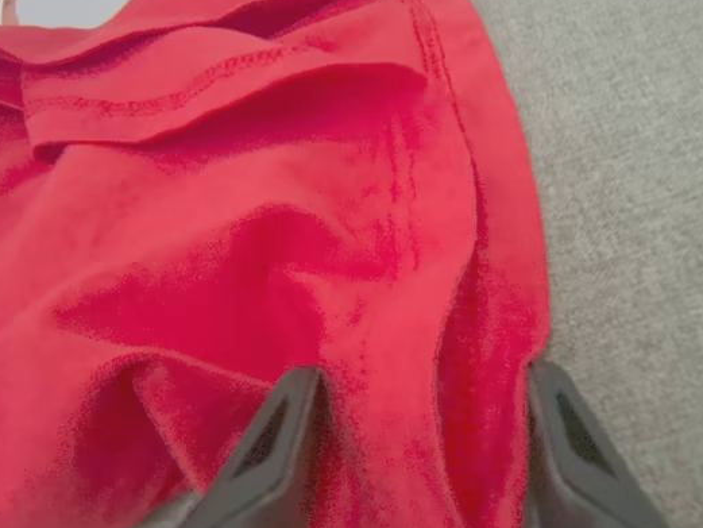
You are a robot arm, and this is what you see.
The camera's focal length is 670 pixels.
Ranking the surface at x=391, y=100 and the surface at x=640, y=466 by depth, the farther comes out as the surface at x=391, y=100.
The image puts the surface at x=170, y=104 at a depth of 7.1 in.
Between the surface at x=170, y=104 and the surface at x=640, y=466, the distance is 5.7 in.
